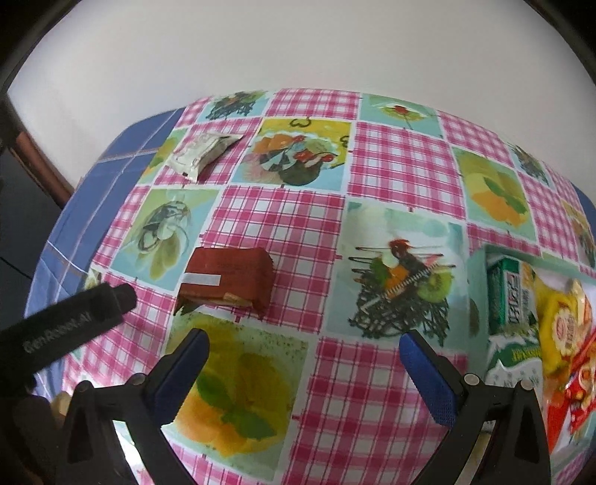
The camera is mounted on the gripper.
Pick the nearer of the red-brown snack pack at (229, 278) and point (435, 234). The red-brown snack pack at (229, 278), by the look of it.
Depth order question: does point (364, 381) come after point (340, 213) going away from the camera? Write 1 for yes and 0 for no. 0
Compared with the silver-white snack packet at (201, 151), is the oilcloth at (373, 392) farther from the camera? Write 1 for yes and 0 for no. 0
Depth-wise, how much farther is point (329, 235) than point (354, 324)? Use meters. By about 0.032 m.
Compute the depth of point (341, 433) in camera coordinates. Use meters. Maybe 0.124 m.
